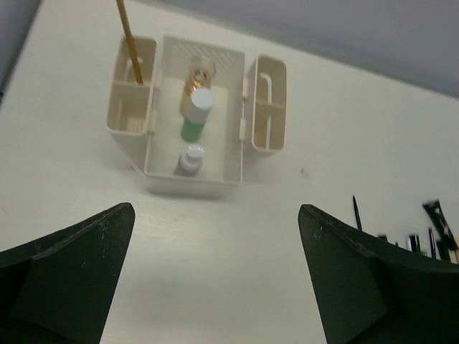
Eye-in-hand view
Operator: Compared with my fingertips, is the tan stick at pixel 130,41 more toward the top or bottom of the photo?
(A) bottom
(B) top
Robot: B
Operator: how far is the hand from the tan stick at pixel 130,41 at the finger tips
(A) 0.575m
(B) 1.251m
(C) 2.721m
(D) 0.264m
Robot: D
